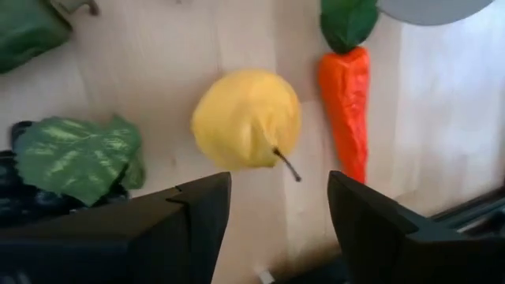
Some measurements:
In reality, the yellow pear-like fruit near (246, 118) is 0.075 meters wide.
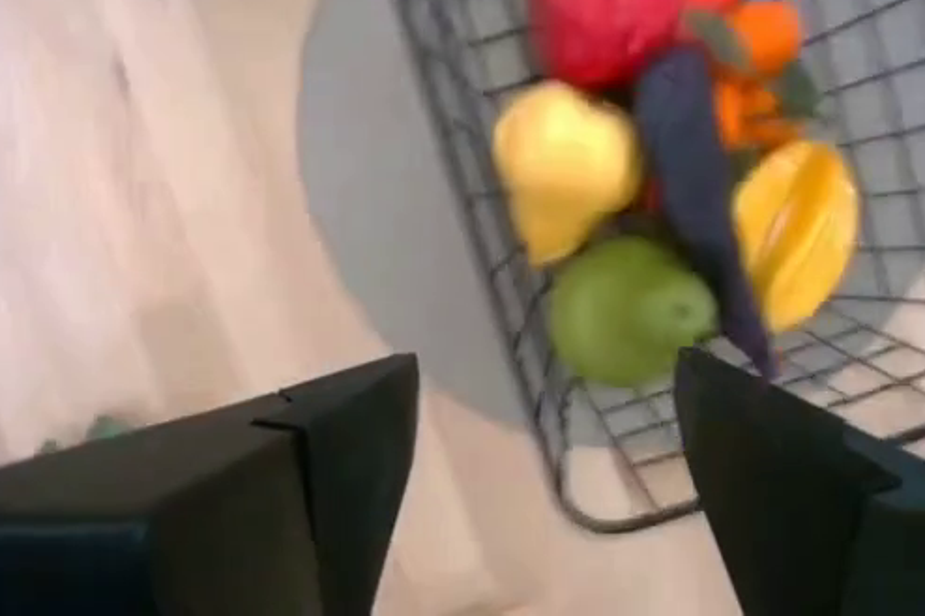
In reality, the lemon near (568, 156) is 0.066 meters wide.
